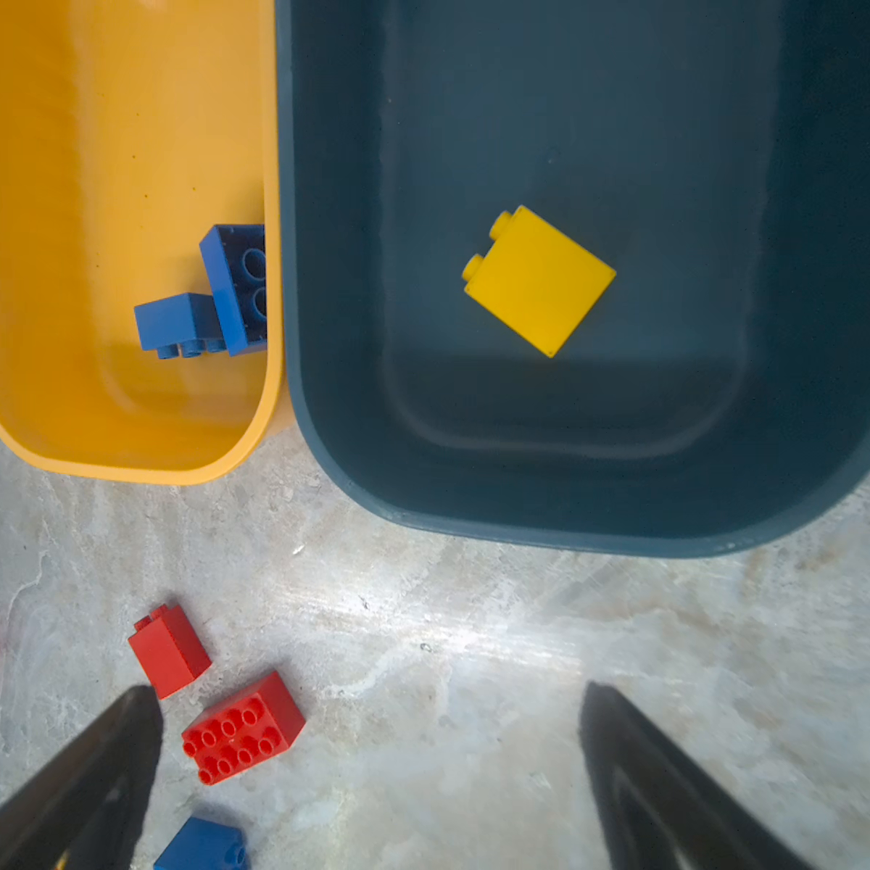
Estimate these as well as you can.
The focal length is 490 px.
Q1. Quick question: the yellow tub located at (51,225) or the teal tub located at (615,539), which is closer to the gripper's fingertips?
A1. the teal tub

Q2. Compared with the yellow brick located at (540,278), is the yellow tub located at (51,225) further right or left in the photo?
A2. left

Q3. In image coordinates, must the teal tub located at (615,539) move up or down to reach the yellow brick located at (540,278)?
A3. up

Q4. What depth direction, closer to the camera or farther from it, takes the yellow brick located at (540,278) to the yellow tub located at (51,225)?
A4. farther

